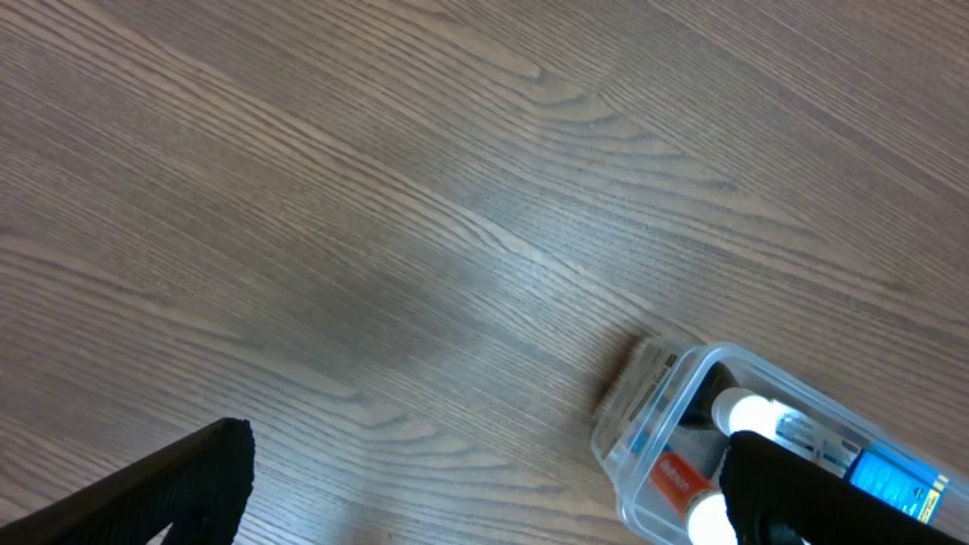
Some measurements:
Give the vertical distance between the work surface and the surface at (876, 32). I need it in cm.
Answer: 0.0 centimeters
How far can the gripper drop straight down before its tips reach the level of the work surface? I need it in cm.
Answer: 28.3 centimeters
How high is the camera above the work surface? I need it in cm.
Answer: 37.6 centimeters
